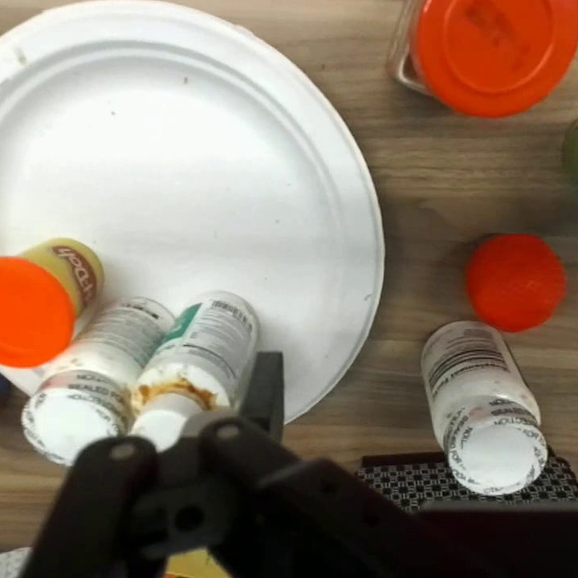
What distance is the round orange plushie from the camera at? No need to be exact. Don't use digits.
twenty-five centimetres
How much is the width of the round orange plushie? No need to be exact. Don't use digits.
four centimetres
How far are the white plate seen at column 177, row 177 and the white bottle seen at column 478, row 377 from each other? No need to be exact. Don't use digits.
seventeen centimetres
